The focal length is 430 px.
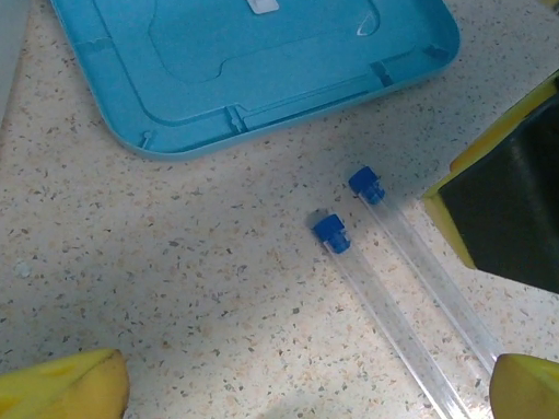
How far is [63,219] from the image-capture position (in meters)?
0.224

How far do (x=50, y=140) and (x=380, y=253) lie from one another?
0.194 metres

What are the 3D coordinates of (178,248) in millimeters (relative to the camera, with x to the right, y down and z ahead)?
(-53, 21, 229)

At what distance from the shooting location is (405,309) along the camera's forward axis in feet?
0.777

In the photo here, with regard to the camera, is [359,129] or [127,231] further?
[359,129]

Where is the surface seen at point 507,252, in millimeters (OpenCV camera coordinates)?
(80, 15, 145)

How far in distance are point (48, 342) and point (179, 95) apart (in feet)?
0.485

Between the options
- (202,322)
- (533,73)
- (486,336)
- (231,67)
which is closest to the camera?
(202,322)

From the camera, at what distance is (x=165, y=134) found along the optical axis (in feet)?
0.807

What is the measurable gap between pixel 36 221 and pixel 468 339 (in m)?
0.241

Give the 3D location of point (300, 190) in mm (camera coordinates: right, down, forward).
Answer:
(13, -11, 251)

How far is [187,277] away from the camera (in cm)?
22.4

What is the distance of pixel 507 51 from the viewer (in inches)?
12.57

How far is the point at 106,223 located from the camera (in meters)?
0.227

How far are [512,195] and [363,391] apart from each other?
13.5 cm

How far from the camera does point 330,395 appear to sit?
215 millimetres

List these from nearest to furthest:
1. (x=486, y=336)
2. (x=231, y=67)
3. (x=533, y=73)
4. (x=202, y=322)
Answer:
(x=202, y=322) < (x=486, y=336) < (x=231, y=67) < (x=533, y=73)

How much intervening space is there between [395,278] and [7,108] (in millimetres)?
236

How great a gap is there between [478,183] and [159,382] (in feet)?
0.552

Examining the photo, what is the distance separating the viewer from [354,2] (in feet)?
0.990

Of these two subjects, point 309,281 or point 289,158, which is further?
point 289,158

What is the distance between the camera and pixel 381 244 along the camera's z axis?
24.8cm

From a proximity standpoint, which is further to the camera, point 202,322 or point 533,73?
point 533,73
